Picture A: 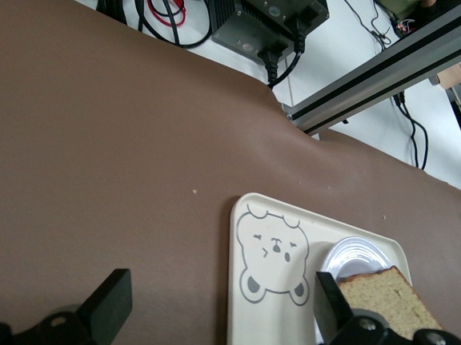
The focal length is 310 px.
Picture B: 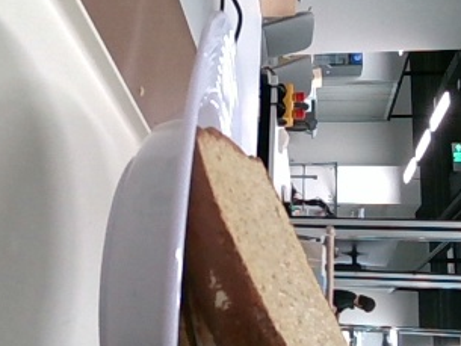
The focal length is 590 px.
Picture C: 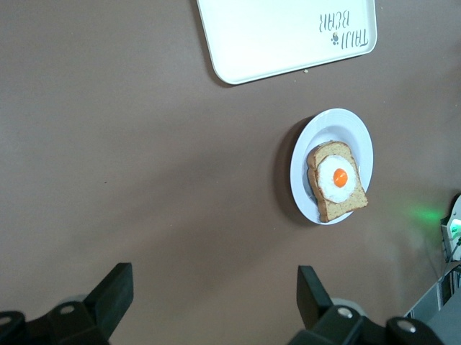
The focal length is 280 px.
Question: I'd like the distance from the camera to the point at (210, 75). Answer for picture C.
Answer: Roughly 41.7 cm.

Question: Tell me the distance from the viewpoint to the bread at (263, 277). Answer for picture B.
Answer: The depth is 17.3 cm.

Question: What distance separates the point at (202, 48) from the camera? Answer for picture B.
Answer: Looks like 19.1 cm.

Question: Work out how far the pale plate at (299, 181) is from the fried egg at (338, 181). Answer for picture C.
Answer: I'd say 8.0 cm.

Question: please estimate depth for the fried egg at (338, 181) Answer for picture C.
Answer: The camera is 51.2 cm from the fried egg at (338, 181).

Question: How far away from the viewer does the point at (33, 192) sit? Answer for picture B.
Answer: Roughly 28.7 cm.

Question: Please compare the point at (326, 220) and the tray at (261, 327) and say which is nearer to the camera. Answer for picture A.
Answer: The tray at (261, 327).

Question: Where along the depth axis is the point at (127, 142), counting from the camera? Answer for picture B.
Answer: About 42.1 cm.

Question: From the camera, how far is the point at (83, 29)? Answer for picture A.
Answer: Estimated at 29.0 cm.

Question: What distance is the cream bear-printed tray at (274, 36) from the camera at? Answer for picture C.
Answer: The camera is 45.8 cm from the cream bear-printed tray at (274, 36).

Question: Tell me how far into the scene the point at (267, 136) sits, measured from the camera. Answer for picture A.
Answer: Somewhere near 40.5 cm.

